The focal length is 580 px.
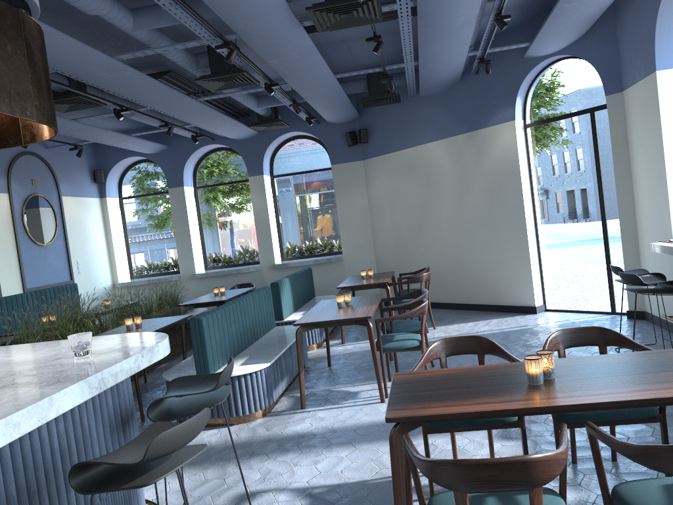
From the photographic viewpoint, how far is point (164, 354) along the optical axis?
292cm

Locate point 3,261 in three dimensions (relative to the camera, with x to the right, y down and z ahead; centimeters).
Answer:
(-492, 13, 861)

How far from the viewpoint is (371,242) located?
10.7 meters

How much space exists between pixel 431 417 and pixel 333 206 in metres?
9.06

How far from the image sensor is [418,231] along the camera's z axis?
9.72 meters

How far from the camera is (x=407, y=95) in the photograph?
31.3 feet

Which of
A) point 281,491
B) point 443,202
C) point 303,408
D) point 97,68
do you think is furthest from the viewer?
point 443,202

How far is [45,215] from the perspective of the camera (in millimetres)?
9673

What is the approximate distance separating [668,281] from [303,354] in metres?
3.64

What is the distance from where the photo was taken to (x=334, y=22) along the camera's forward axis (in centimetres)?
523

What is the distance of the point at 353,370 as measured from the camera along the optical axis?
6.25 m

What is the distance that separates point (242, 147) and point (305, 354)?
558cm

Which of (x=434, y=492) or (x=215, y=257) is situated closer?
(x=434, y=492)

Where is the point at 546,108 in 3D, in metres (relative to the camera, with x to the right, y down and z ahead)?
(2.81, -1.93, 7.79)

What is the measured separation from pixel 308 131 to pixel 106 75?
513 centimetres

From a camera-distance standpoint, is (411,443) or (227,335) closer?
(411,443)

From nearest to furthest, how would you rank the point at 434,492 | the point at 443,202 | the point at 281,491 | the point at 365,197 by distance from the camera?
the point at 434,492, the point at 281,491, the point at 443,202, the point at 365,197

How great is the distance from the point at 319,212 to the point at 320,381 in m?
5.73

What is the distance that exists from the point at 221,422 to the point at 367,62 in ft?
19.1

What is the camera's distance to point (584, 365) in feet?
9.07

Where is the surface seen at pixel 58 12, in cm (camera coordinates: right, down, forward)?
(-264, -228, 552)

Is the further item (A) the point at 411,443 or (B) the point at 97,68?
(B) the point at 97,68

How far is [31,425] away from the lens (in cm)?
193
